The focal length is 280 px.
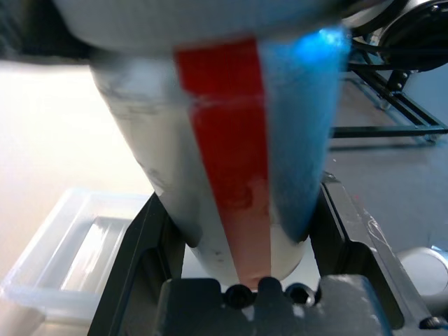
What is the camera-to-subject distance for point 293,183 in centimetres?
6.9

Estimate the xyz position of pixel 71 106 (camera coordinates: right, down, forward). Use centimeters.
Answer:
(-22.5, -9.4, 40.6)

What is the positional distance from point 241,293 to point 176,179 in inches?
1.18

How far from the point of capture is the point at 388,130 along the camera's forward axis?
129.4 cm

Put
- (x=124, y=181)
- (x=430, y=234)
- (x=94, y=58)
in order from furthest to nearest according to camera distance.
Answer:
(x=430, y=234), (x=124, y=181), (x=94, y=58)

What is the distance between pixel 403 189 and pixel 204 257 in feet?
4.15

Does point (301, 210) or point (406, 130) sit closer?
point (301, 210)

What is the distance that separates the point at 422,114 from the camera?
4.673 feet

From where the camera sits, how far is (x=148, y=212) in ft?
0.30

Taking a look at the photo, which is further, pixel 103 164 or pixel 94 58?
pixel 103 164

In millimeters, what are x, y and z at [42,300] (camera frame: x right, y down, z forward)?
(-122, 88, 185)

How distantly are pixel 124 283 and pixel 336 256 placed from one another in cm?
6.1

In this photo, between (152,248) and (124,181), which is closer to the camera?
(152,248)

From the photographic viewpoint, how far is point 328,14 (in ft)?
0.15

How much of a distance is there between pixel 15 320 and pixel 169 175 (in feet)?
0.66

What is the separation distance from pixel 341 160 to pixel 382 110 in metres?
0.56

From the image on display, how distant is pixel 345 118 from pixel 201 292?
60.26 inches

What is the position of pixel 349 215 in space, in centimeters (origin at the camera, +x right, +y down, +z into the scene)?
(3.9, 1.4, 8.6)

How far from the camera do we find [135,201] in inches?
10.70

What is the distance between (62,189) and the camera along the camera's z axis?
0.28 metres

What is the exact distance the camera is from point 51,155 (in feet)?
1.03

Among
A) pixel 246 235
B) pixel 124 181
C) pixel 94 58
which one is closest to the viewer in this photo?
pixel 94 58

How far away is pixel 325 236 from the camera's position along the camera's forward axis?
0.09 metres
